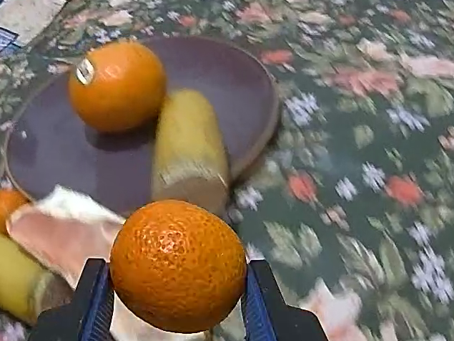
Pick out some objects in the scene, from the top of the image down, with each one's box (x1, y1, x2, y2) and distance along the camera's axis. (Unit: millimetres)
1. purple round plate: [6, 37, 280, 216], 309 mm
2. yellow-green cylindrical vegetable: [152, 89, 230, 216], 196 mm

